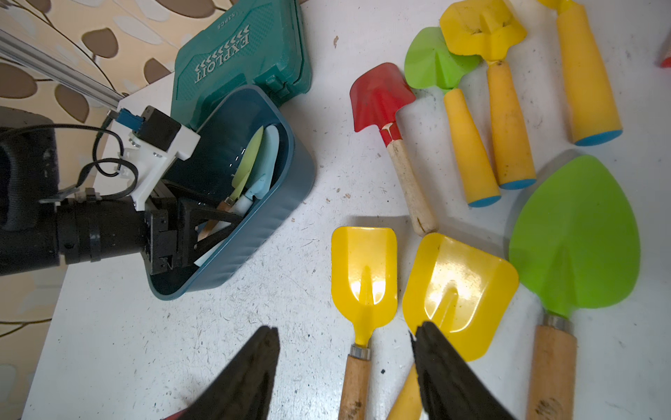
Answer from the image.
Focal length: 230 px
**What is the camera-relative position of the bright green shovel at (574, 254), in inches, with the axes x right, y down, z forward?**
[6.7, 1.3, 6.7]

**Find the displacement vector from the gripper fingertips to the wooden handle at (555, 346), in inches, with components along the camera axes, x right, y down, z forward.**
[5.6, 1.4, 2.3]

